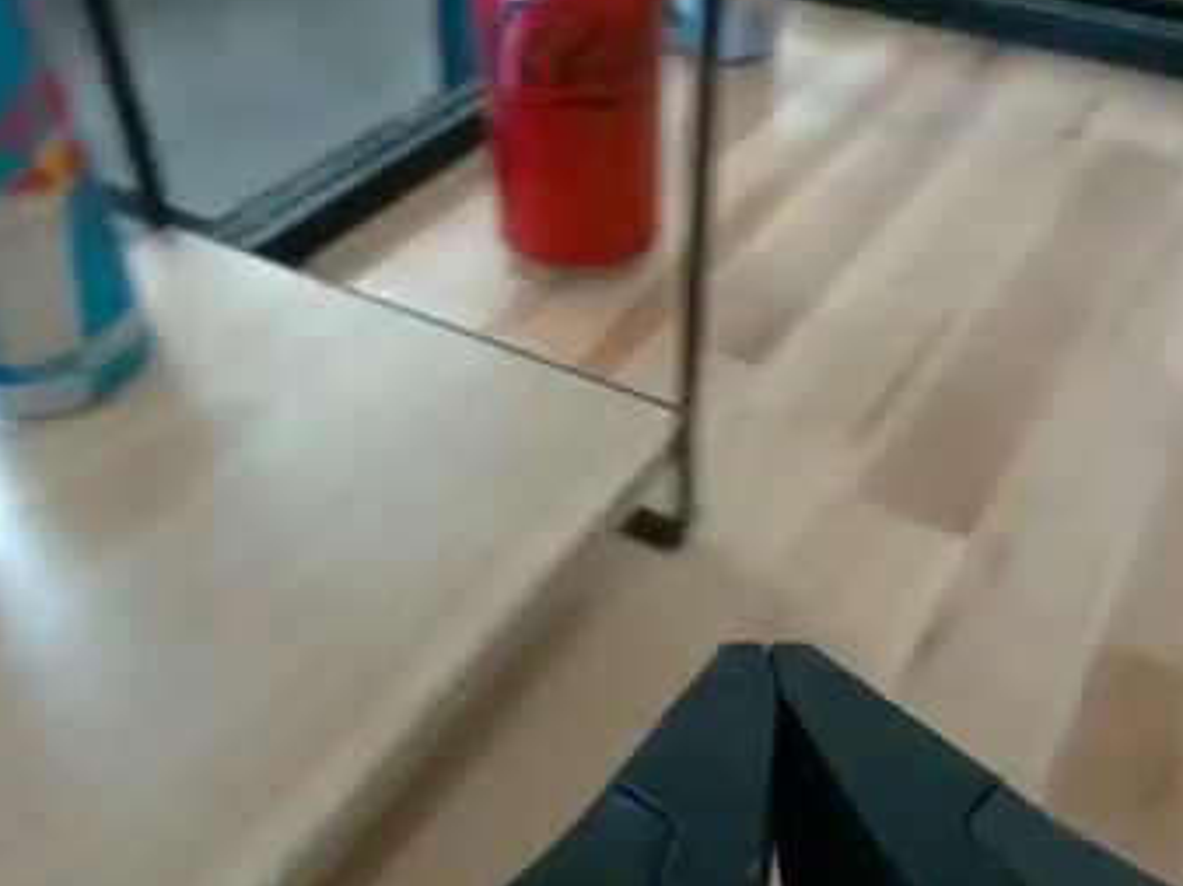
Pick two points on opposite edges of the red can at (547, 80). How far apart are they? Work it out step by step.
Real size ≈ 6.1 cm
Edges: (484, 80), (659, 80)
Size in the image = 659 − 484 = 175 px
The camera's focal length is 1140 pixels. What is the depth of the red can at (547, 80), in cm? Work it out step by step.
Depth = focal length × real size / size in the image = 1140 × 6.1 / 175 = 39.7 cm
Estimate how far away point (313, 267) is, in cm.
44.5
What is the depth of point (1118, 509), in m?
0.348
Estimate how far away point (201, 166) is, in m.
2.422
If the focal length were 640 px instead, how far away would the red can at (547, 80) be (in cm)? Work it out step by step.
Depth = focal length × real size / size in the image = 640 × 6.1 / 175 = 22.3 cm
